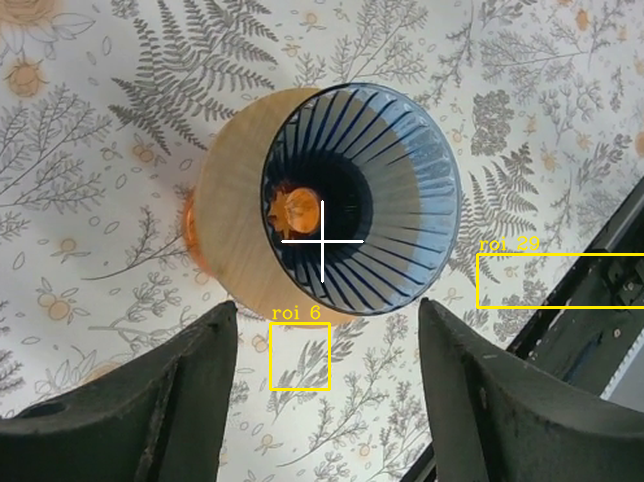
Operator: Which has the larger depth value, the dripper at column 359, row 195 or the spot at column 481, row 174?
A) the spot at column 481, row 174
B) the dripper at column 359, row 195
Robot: A
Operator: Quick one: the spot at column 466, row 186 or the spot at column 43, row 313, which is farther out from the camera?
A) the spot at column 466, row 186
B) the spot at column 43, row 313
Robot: A
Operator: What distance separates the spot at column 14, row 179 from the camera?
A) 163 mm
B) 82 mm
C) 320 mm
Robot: C
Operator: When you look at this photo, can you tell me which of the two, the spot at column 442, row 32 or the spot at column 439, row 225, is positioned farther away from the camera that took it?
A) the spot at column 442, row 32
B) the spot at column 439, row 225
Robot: A
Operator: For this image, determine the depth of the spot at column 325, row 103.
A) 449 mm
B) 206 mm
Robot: B
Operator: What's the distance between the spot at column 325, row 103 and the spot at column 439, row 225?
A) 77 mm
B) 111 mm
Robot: A
